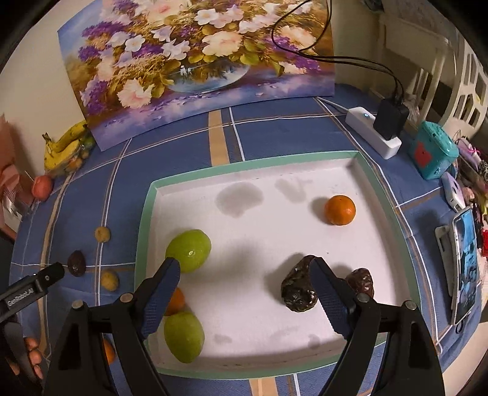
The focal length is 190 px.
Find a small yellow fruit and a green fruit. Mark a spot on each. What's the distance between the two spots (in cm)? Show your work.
Small yellow fruit: at (109, 279), depth ≈ 17.7 cm
Green fruit: at (190, 248), depth ≈ 16.9 cm
Gap in the image plane ≈ 12.8 cm
Depth gap = 17.7 − 16.9 = 0.8 cm
Straight-line distance = √(gap in the image plane² + depth gap²) = √(12.8² + 0.8²) = 12.8 cm
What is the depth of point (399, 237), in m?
0.154
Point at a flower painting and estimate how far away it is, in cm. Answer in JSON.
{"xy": [146, 65], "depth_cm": 24.6}
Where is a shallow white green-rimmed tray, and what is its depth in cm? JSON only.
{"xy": [260, 210], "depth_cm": 21.7}
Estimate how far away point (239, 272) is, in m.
0.185
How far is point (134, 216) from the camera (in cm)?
23.8
